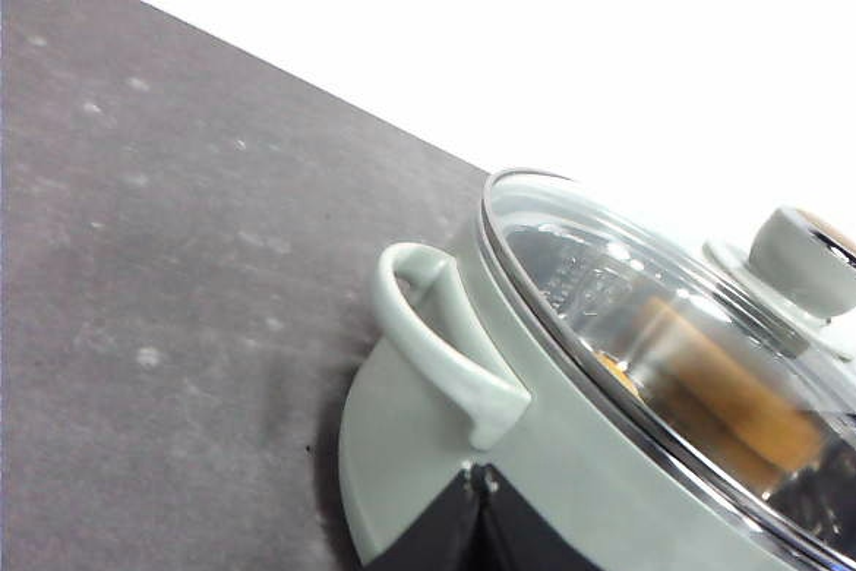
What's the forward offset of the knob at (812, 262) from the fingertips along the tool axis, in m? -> 0.113m
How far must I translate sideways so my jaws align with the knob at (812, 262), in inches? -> Right 4.6in
